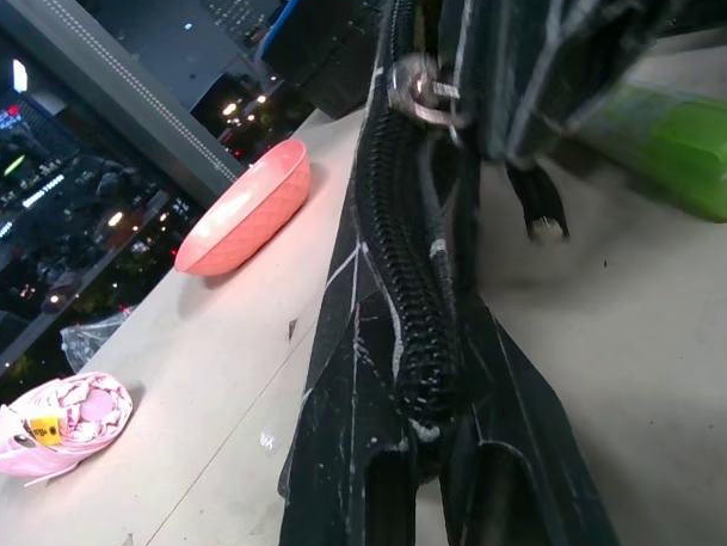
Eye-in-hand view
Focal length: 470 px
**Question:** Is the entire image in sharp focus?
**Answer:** No, parts of the image are blurred, particularly the dark equipment near the top.

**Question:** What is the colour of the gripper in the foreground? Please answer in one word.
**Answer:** Black

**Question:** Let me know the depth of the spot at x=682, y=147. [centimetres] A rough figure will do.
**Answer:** About 12 cm

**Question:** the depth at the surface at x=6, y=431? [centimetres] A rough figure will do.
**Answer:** About 30 cm

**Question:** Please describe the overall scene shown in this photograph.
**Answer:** A dark mechanical gripper extends over a pale, marked surface on which a pink oval bowl, a rolled pink item with a yellow patch and a green object are resting. Beyond the surface, a window looks out on a city at night with scattered lights. The view is tilted.

